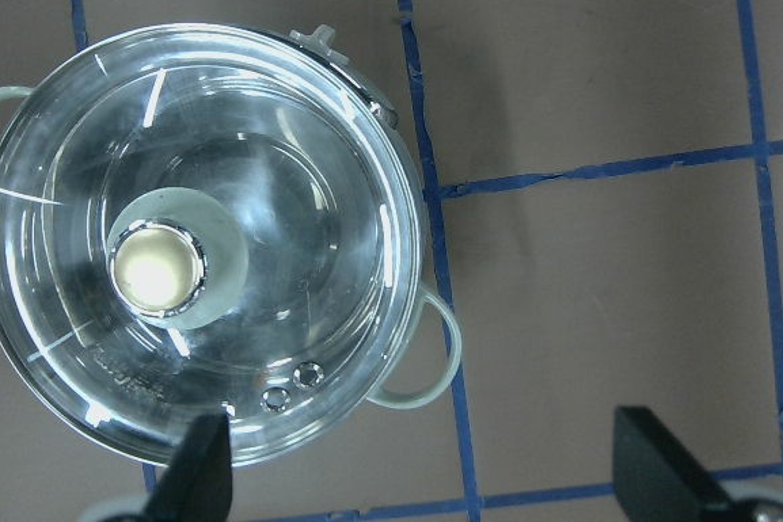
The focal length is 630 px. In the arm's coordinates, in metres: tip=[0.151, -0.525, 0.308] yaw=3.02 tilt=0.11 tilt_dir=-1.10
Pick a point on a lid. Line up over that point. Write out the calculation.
Lid: pixel (200, 243)
Where the gripper would land: (414, 307)
Offset right in the image ~ -0.096 m
Offset up in the image ~ 0.038 m
Image right, in the arm's axes = (cos(yaw), sin(yaw)) = (cos(3.02), sin(3.02)) = (-0.993, 0.121)
Image up, in the arm's axes = (-sin(yaw), cos(yaw)) = (-0.121, -0.993)
Move = offset right * image right + offset up * image up = -0.096 * (-0.993, 0.121) + 0.038 * (-0.121, -0.993) = (0.091, -0.049) m
Target = tip + move = (0.151, -0.525) + (0.091, -0.049) = (0.242, -0.574) m
Length of the move = sqrt(0.091**2 + (-0.049)**2) = 0.103 m
Lined up to begin with (within 0.02 m)? 0.103 >= 0.02, so no
